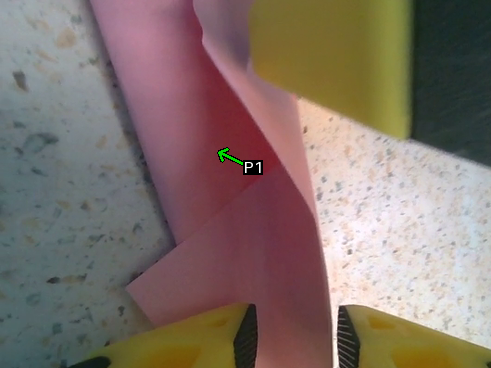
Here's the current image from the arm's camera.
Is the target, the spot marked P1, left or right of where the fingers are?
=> left
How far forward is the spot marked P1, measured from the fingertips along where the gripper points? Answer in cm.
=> 2.3
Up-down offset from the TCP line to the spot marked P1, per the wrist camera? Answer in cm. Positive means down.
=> -3.7
